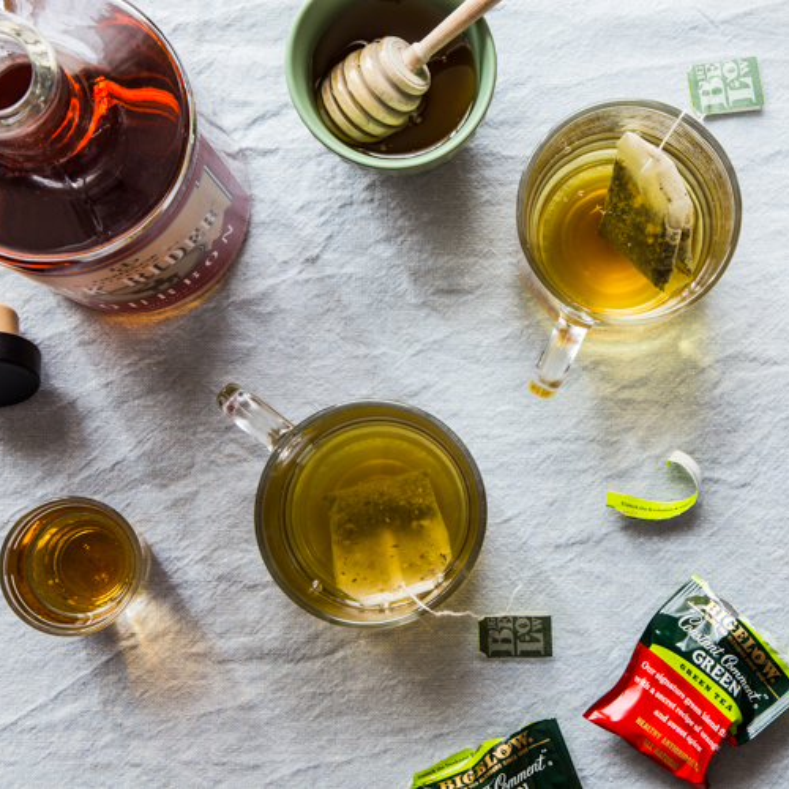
Quick one: depth of the spot at pixel <639, 631>?
[A] 44 centimeters
[B] 87 centimeters
Answer: [A] 44 centimeters
Estimate depth: the tea bag @ <649, 210>.
[A] 20 centimeters
[B] 10 centimeters
[C] 39 centimeters
Answer: [C] 39 centimeters
Quick one: depth of the spot at pixel <235, 54>?
[A] 98 centimeters
[B] 45 centimeters
[C] 20 centimeters
[D] 9 centimeters
Answer: [B] 45 centimeters
Please tell me the depth of the glass mug @ <583, 194> as seen from the camera.
[A] 43 centimeters
[B] 69 centimeters
Answer: [A] 43 centimeters
Quick sanity check: the shot glass @ <71, 567> more than 100 centimeters out from the camera?
[A] No
[B] Yes
Answer: [A] No
